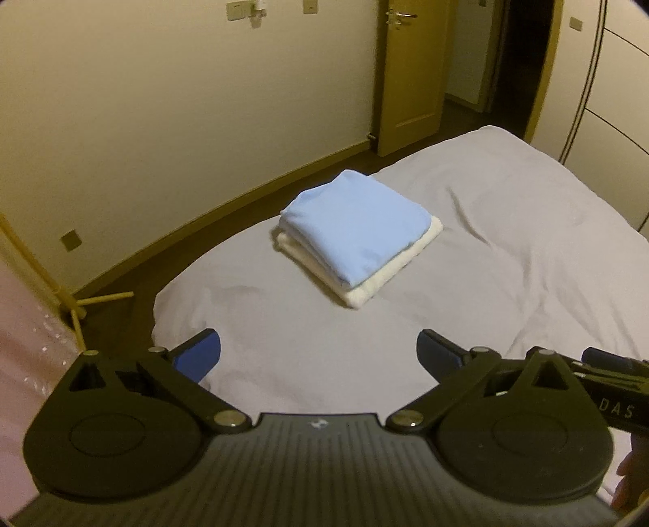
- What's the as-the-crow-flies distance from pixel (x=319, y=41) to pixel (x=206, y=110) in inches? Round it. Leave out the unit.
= 26
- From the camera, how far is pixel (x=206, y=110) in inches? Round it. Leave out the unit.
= 46
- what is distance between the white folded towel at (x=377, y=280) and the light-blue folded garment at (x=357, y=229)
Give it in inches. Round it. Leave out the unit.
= 4
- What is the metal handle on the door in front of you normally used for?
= It is used for opening and closing the door.
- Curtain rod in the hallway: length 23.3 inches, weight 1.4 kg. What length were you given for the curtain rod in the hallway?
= 23.3 inches
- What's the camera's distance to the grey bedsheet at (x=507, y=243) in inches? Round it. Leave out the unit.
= 27
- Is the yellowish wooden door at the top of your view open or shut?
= The door is open.
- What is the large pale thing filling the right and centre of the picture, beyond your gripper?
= It is a bed covered with a pale sheet.
